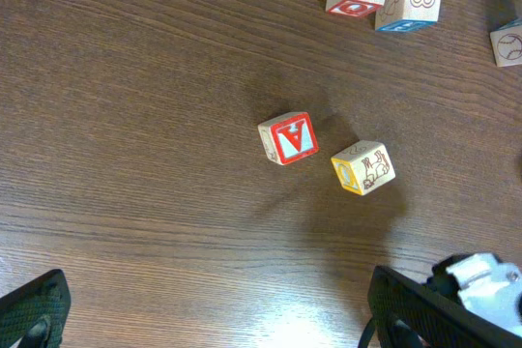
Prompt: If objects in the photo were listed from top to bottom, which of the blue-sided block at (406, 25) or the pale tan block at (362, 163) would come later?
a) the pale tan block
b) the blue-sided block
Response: a)

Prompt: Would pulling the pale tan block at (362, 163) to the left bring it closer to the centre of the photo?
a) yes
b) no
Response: a)

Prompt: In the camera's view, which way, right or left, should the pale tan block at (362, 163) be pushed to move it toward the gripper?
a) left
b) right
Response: a)

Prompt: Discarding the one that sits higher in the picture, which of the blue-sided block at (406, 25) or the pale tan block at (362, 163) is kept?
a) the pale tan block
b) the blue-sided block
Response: a)

